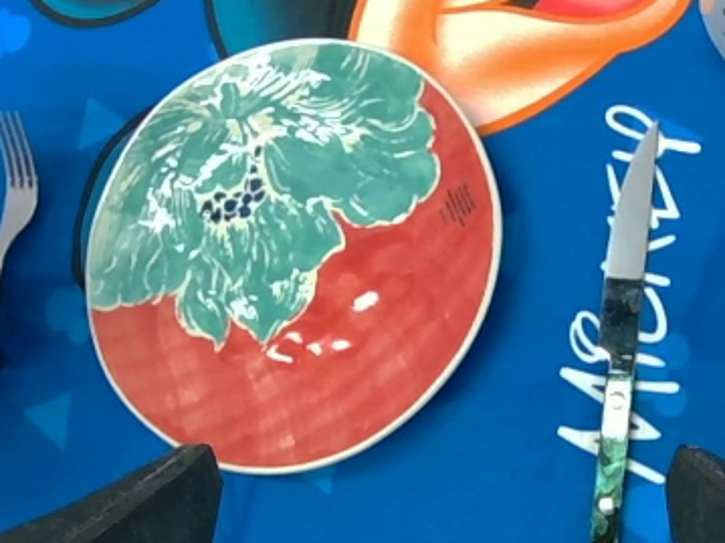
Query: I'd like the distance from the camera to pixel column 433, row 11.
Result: 43 cm
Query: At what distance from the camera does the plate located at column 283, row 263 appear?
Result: 41 cm
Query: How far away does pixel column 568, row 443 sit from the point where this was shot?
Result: 34 cm
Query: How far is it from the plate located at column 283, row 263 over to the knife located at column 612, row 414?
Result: 18 cm
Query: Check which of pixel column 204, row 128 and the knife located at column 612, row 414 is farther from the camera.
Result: pixel column 204, row 128
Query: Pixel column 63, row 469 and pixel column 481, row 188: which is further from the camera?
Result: pixel column 63, row 469
